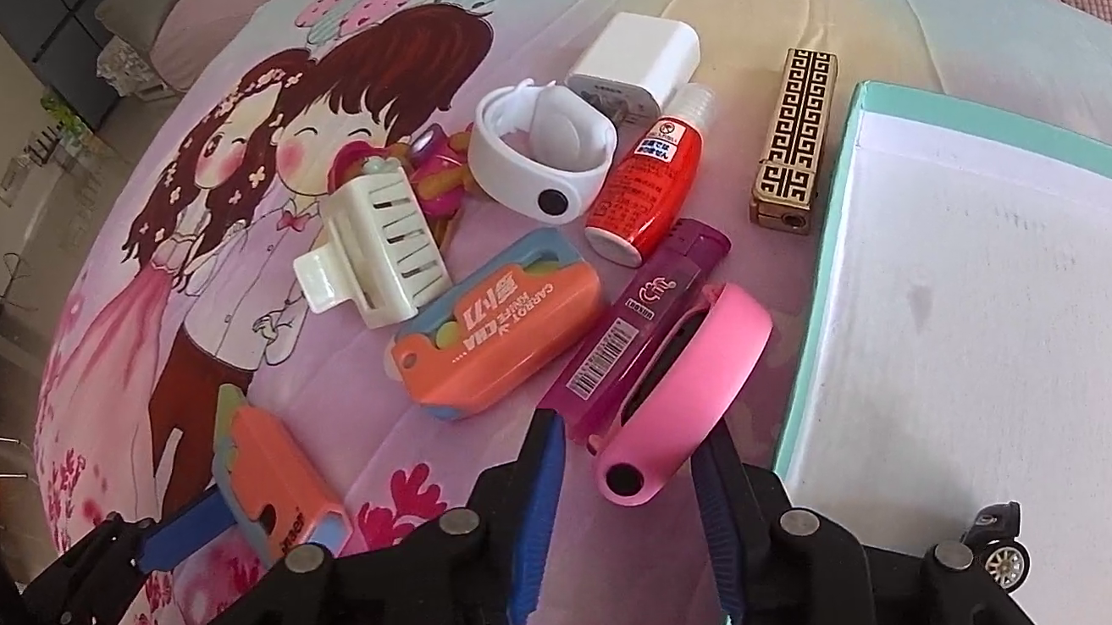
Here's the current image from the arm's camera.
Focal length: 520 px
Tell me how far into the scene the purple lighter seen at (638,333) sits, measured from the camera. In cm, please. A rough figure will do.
16 centimetres.
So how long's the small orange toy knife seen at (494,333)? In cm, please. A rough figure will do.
7 centimetres.
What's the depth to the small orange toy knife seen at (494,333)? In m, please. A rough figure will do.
0.15 metres.
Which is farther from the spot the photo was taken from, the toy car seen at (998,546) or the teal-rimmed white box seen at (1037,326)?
The teal-rimmed white box.
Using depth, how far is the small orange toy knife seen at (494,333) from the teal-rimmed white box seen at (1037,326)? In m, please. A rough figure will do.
0.18 metres.
